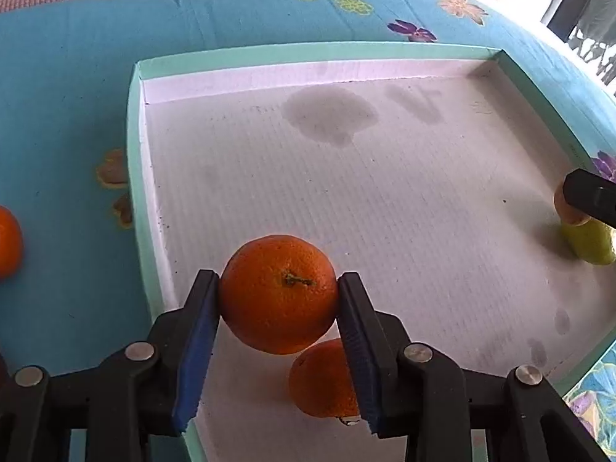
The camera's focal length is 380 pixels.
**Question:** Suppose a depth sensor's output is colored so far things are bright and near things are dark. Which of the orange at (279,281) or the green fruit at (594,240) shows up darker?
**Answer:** the orange

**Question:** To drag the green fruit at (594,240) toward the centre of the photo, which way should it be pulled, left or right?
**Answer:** left

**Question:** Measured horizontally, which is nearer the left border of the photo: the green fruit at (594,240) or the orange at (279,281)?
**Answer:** the orange

